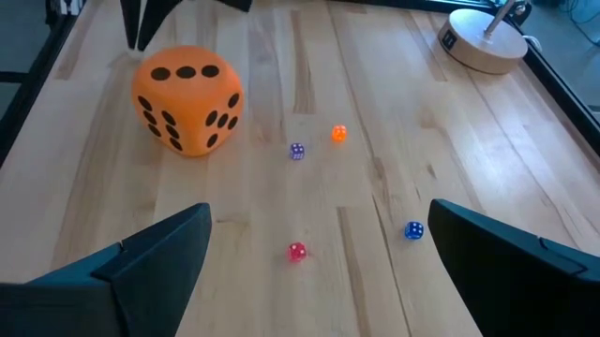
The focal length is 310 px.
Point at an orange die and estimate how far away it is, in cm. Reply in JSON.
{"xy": [186, 89], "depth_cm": 27.0}
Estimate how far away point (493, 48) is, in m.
0.49
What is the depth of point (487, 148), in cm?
40.4
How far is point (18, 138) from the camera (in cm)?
30.4
